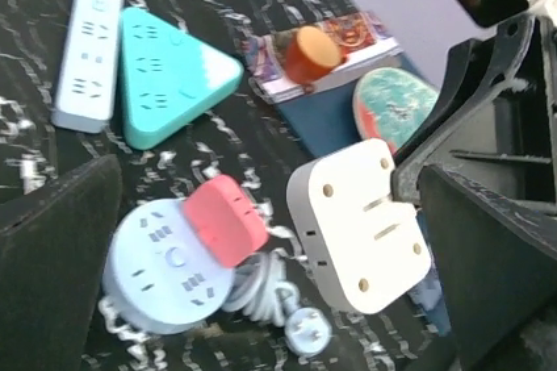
- Would light from a torch held at the white power strip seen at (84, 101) have to travel left or right across the picture to reach the pink plug?
- Right.
- After a 180-degree roll of the camera about its lens axis, is the white power strip pictured to the right or left of the pink plug?
- Right.
- If the items were listed from top to bottom as they appear in the image, would the white power strip come before the pink plug?
- Yes.
